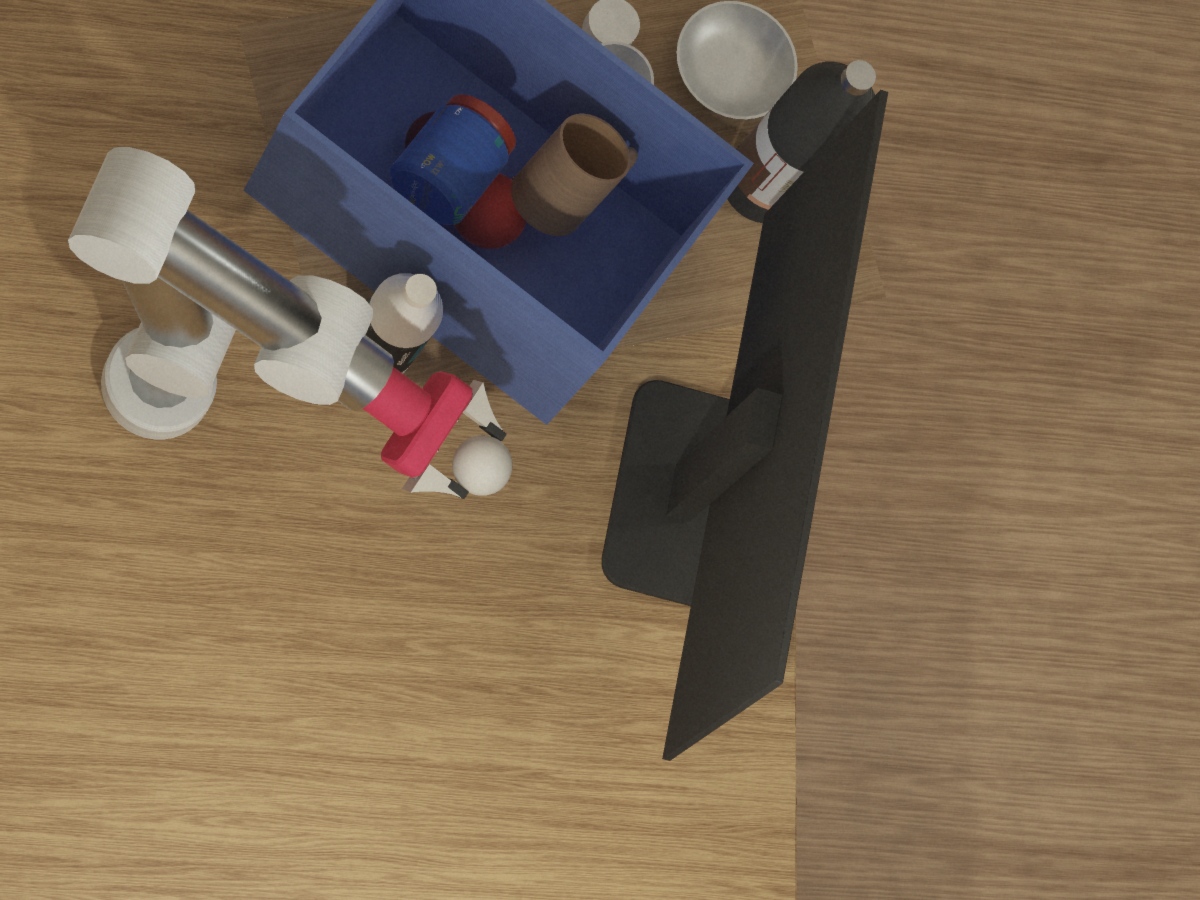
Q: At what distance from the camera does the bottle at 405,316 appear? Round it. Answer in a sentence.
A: The bottle at 405,316 sits about 3.6 m away.
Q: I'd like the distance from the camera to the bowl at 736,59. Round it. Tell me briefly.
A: Looks like 4.0 m.
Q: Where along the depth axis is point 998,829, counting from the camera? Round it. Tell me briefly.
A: Close to 4.5 m.
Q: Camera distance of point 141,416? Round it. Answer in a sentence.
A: It's roughly 3.7 m from the lens.
